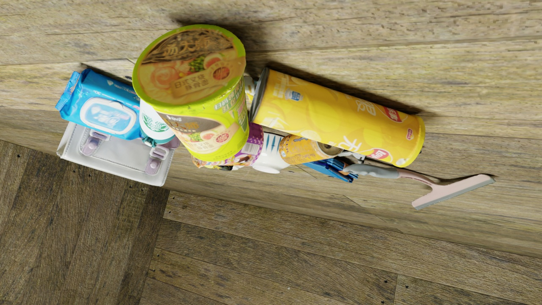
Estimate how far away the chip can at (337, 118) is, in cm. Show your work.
Opposite edges: (254, 92), (422, 146)
Actual span across the view ~ 22.2 cm
Apparent span = sqrt((422 - 254)**2 + (146 - 92)**2) = 176 px
Focal length ~ 390 px
Distance = focal length * actual span / apparent span = 390 * 22.2 / 176 = 49.2 cm
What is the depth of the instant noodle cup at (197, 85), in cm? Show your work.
Opposite edges: (200, 24), (201, 160)
Actual span across the view ~ 14.7 cm
Apparent span = sqrt((201 - 200)**2 + (160 - 24)**2) = 136 px
Distance = focal length * actual span / apparent span = 390 * 14.7 / 136 = 42.2 cm
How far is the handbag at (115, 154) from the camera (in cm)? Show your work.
Opposite edges: (61, 138), (169, 169)
Actual span across the view ~ 22.1 cm
Apparent span = sqrt((169 - 61)**2 + (169 - 138)**2) = 112 px
Distance = focal length * actual span / apparent span = 390 * 22.1 / 112 = 77.0 cm
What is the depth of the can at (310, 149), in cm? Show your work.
Opposite edges: (280, 140), (336, 156)
Actual span across the view ~ 10.0 cm
Apparent span = sqrt((336 - 280)**2 + (156 - 140)**2) = 58 px
Distance = focal length * actual span / apparent span = 390 * 10.0 / 58 = 67.2 cm
